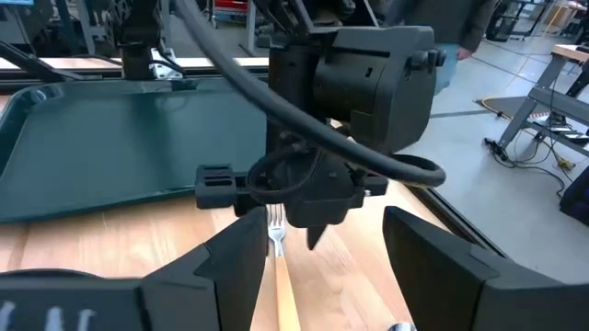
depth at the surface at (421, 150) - 246.8 centimetres
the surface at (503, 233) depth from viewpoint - 185.5 centimetres
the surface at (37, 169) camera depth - 37.4 centimetres
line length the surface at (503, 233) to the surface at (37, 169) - 225.1 centimetres
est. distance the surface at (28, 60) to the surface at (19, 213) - 33.8 centimetres
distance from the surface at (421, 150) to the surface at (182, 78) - 226.0 centimetres
